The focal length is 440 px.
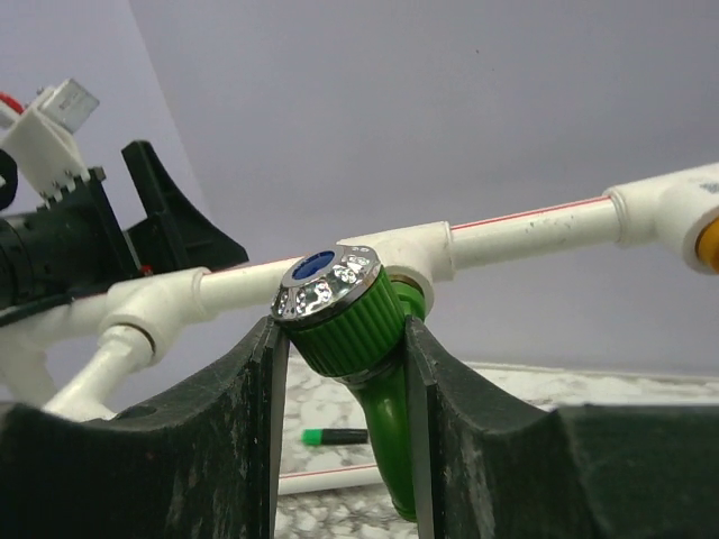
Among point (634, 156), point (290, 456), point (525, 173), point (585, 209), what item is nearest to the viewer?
point (290, 456)

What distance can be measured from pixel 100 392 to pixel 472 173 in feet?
1.810

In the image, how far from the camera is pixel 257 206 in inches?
32.62

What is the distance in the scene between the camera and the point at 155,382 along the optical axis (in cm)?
75.6

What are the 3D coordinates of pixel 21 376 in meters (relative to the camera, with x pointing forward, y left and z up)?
(0.297, 0.233, -0.071)

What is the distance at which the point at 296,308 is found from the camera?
126 millimetres

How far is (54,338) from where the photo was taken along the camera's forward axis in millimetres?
283

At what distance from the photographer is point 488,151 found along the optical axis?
0.611 m

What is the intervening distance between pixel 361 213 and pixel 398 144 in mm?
137

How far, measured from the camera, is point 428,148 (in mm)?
644

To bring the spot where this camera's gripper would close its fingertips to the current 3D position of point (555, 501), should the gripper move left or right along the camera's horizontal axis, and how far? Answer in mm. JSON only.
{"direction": "right", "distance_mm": 19}

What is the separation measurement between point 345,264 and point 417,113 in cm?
54.9

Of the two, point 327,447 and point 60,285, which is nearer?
point 60,285

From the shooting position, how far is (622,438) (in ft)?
0.107

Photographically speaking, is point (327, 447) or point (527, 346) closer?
point (327, 447)

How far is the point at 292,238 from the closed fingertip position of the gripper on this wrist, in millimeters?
697

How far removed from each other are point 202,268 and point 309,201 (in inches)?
20.41

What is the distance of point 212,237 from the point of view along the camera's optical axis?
0.339 m

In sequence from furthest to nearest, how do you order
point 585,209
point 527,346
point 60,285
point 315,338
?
point 527,346 → point 60,285 → point 585,209 → point 315,338

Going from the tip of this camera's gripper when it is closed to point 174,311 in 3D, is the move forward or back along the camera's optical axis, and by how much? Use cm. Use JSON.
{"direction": "forward", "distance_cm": 10.5}

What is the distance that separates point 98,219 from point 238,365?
255mm

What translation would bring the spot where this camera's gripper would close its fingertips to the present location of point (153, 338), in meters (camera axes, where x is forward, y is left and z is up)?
(0.092, 0.110, -0.017)

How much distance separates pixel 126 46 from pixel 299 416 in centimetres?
87.1

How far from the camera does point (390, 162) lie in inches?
26.69

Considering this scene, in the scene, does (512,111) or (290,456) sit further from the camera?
(512,111)

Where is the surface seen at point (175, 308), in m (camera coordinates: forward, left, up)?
(0.255, 0.109, -0.021)

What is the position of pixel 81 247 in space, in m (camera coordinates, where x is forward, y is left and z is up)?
(0.284, 0.184, 0.016)
